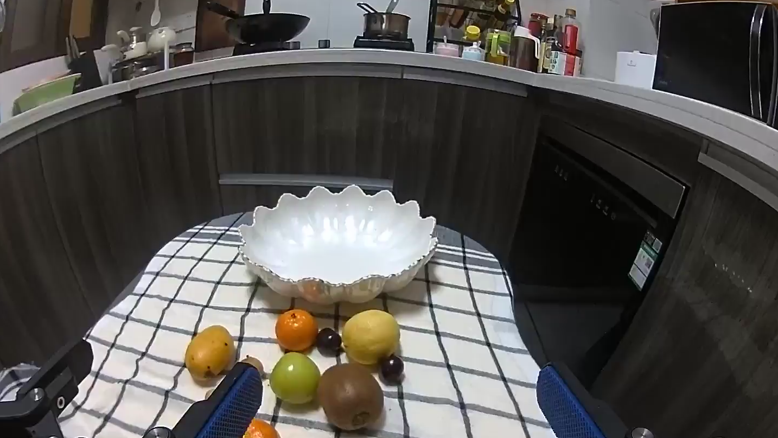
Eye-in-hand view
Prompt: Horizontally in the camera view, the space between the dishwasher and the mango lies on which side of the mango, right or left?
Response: Right.

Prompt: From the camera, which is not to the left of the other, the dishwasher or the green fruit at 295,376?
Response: The dishwasher.

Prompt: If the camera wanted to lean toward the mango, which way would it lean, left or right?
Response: Left.

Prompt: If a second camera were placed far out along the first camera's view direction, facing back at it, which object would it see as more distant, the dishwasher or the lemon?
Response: The lemon.

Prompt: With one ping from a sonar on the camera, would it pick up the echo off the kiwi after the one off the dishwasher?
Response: No.

